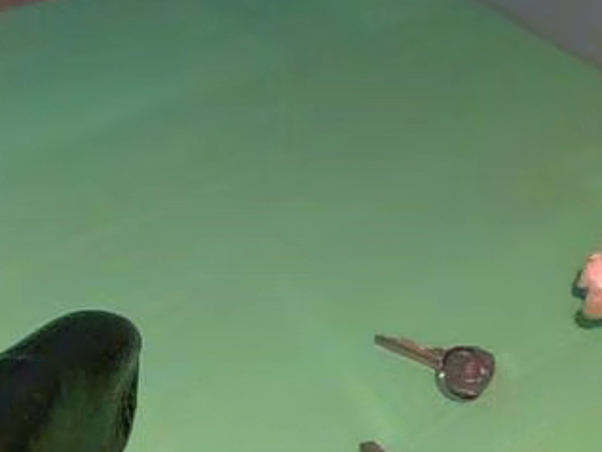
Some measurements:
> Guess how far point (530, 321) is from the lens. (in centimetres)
35.4 centimetres
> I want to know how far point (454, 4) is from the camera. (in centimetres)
58.1 centimetres
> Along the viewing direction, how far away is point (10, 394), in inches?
2.8 inches
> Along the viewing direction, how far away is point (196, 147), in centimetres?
45.2 centimetres
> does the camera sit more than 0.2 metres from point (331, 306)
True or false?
true
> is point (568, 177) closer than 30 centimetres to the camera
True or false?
false
